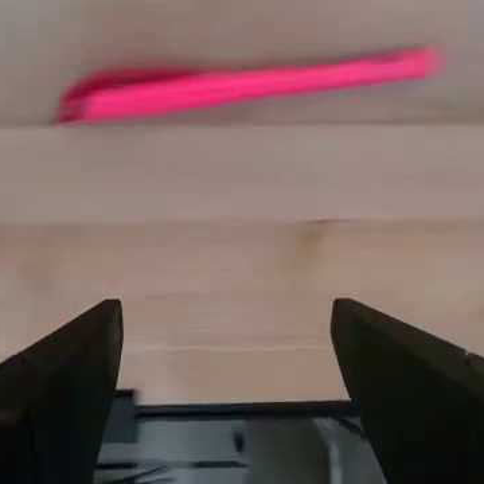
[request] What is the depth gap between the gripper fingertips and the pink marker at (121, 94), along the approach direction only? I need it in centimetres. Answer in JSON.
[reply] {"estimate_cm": 7.5}
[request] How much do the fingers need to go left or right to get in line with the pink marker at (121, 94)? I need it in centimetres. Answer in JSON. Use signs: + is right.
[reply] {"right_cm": -3.7}
